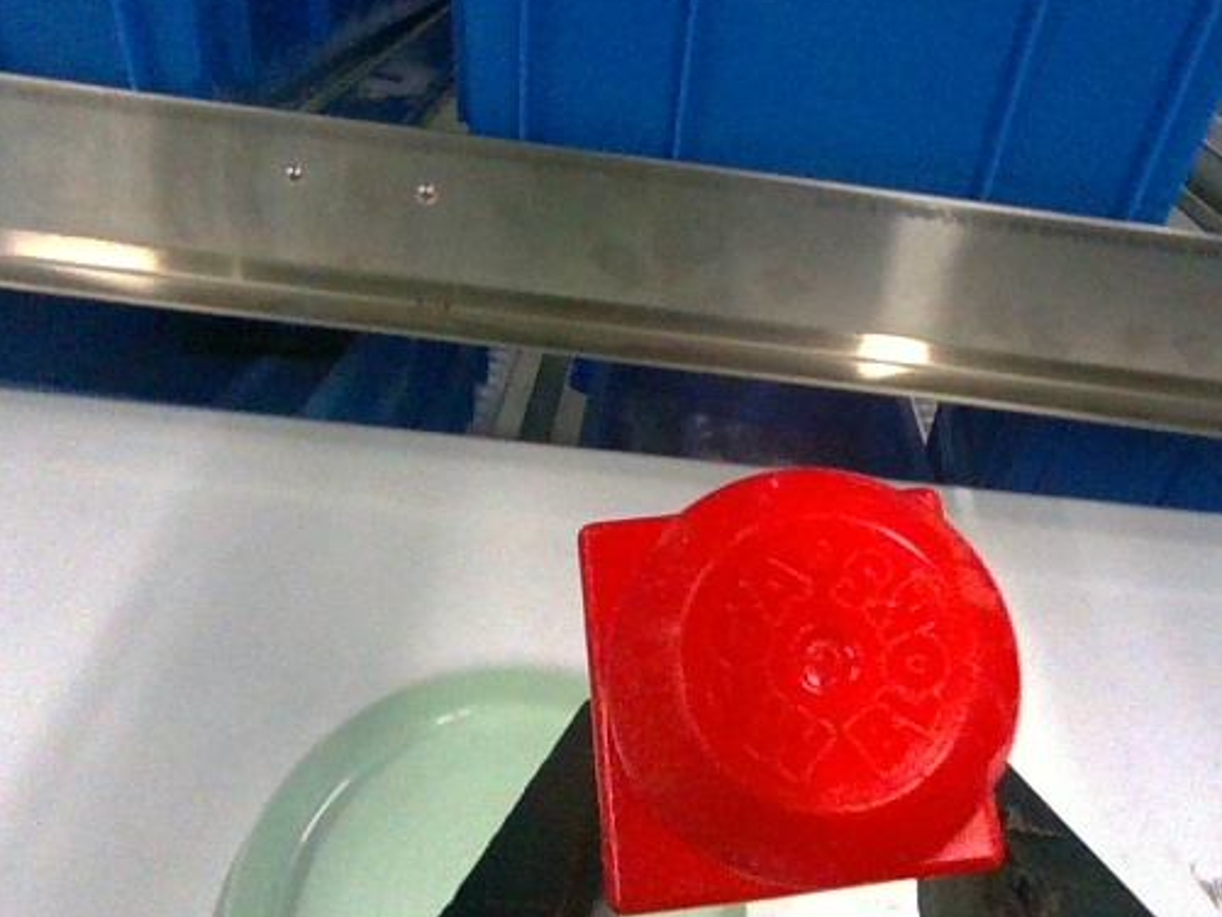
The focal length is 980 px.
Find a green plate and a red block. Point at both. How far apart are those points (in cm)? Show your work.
Green plate: at (371, 832), depth ≈ 37.5 cm
Red block: at (803, 662), depth ≈ 6.7 cm
Difference across the image ≈ 17.0 cm
Depth difference = 37.5 - 6.7 = 30.8 cm
Total distance = √(difference across the image² + depth difference²) = √(17.0² + 30.8²) = 35.2 cm
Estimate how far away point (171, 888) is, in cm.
35.2
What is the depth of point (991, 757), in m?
0.067
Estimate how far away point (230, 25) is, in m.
0.404
